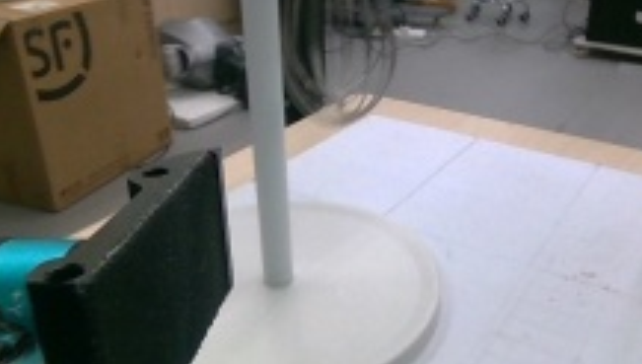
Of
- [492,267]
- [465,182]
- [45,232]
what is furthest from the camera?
[45,232]

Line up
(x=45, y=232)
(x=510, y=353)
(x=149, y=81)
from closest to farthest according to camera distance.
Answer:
(x=510, y=353) → (x=45, y=232) → (x=149, y=81)

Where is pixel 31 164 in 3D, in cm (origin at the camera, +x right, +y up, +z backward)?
(-73.8, 4.9, -177.7)

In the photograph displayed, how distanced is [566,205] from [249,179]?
0.274 m

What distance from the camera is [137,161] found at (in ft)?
6.758

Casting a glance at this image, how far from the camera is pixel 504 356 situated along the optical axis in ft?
1.202

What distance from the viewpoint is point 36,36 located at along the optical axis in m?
1.647

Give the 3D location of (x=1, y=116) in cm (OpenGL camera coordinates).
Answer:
(-79.7, 16.8, -174.1)

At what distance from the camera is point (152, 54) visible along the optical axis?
202.1 centimetres

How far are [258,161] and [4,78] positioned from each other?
4.914ft

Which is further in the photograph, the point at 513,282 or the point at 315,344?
the point at 513,282

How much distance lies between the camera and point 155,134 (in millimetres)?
2111

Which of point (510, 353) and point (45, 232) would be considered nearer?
point (510, 353)

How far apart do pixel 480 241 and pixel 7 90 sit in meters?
1.518

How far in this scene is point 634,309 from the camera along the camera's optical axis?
0.394 m

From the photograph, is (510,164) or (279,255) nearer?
(279,255)

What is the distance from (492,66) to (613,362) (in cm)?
268.0

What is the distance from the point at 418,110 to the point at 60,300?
73.7cm

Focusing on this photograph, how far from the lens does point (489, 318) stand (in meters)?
0.397

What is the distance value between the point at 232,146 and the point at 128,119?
0.333 metres

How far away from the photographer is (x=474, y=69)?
2.855 meters

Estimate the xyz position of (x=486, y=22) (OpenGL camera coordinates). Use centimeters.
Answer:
(97.7, 94.0, -365.1)

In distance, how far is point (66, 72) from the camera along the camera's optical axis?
1.754 m
